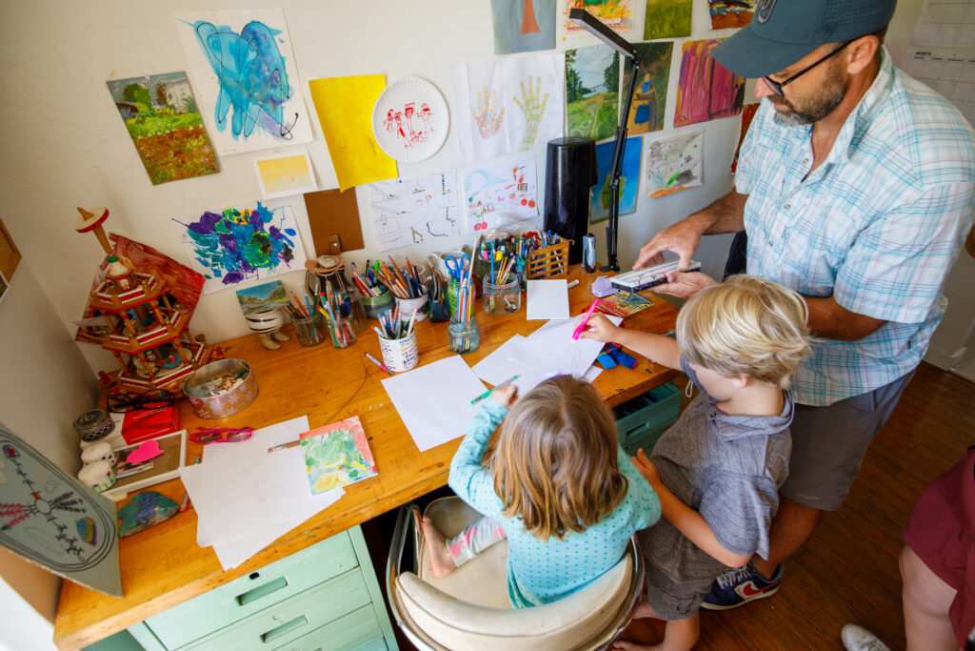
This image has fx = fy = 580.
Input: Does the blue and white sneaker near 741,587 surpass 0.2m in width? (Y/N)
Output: N.
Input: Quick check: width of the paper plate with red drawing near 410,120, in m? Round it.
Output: 0.21m.
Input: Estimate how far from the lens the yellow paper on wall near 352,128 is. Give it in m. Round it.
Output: 1.40m.
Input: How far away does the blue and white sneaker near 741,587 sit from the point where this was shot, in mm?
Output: 1554mm.
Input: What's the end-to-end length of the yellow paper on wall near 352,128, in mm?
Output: 261mm.
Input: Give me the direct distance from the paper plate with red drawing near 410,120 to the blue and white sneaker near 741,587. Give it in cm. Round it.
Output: 150cm.
